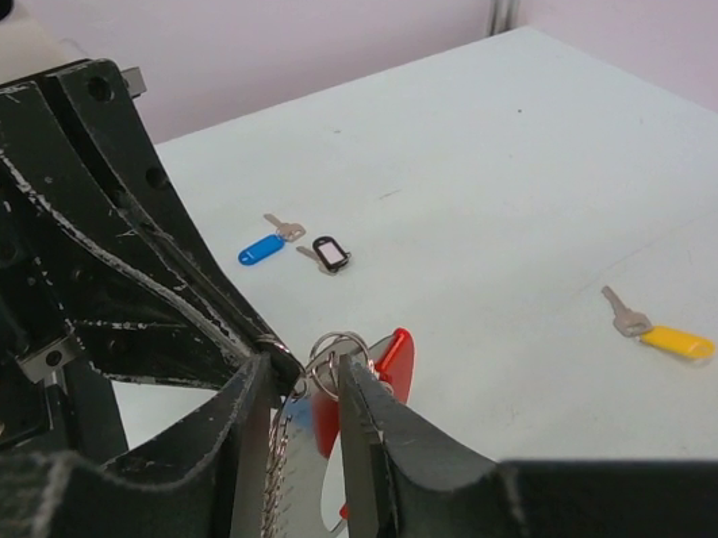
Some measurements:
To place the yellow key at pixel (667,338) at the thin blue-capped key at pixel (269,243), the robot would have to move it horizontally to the left in the image.
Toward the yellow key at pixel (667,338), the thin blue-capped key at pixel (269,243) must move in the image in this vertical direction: down.
